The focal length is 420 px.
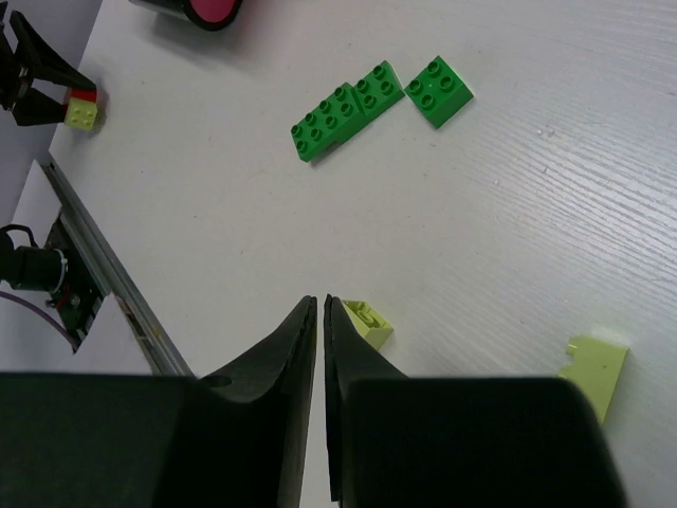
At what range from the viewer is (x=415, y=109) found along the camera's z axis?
0.996ft

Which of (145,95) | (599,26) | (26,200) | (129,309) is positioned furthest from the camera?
(26,200)

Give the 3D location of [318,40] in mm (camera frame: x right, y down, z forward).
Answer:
(-18, -198, 371)

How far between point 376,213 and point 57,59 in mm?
555

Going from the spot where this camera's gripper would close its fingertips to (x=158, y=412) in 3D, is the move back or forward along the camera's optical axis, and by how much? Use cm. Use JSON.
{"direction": "back", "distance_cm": 11.7}

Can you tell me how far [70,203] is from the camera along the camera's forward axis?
662 millimetres

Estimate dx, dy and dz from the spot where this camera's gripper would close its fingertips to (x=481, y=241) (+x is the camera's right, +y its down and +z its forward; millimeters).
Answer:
(97, -28, 113)

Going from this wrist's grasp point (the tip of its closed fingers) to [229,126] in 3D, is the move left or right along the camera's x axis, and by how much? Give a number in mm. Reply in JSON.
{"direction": "left", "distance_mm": 109}

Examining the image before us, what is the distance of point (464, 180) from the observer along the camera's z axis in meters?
0.274

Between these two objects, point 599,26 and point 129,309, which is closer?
point 599,26

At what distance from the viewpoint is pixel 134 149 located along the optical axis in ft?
1.818

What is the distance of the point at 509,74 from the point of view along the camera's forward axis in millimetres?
265

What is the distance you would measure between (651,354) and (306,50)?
35.0cm

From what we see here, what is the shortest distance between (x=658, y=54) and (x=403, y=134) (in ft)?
0.498

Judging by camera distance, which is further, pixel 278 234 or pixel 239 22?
pixel 239 22

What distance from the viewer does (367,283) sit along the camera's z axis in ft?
1.013

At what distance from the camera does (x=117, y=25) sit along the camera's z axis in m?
0.635

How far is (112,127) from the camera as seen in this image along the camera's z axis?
60.2 cm

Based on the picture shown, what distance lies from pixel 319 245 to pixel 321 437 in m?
0.294

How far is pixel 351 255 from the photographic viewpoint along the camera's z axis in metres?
0.320

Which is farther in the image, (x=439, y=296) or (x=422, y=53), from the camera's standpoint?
(x=422, y=53)

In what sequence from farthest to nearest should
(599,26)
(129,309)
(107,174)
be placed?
(107,174)
(129,309)
(599,26)

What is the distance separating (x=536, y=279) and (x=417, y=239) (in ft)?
0.269

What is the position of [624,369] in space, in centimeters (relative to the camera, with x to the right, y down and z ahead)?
(14.7, 5.6, 21.0)

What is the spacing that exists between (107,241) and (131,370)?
0.194m

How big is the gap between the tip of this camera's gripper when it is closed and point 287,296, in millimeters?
210

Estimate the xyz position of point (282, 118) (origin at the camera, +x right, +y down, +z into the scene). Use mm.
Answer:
(-52, -133, 386)
